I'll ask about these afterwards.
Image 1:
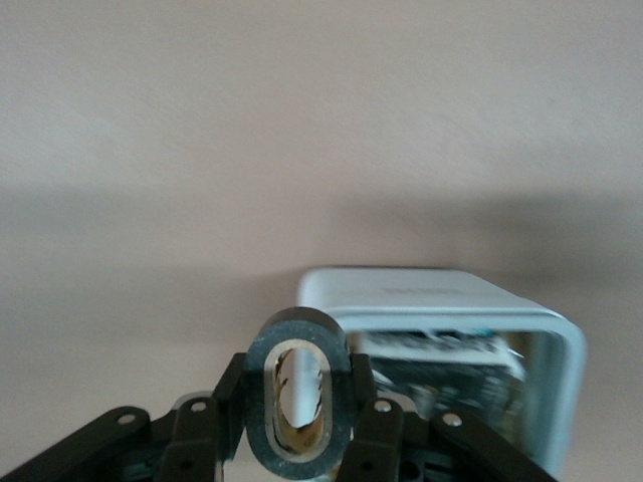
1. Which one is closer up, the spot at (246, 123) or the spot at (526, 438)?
The spot at (526, 438)
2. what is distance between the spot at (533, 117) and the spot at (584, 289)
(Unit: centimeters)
15.4 centimetres
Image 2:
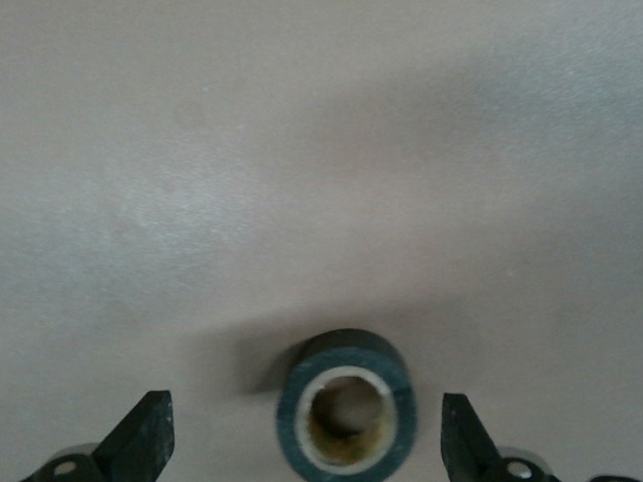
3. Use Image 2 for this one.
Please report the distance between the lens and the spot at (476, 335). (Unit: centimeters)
16.3 centimetres
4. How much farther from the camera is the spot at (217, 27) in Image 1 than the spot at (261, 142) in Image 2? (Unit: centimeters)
11.0 centimetres
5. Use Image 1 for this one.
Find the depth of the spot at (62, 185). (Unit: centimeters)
27.7 centimetres
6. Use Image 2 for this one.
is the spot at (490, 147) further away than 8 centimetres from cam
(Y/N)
Y
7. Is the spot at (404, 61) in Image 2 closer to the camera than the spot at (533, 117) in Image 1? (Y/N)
Y
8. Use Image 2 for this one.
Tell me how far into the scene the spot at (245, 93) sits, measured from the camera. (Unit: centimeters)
15.5 centimetres
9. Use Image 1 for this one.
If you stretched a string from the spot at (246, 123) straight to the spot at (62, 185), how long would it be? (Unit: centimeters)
13.9 centimetres
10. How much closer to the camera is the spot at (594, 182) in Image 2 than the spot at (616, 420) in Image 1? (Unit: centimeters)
21.1 centimetres
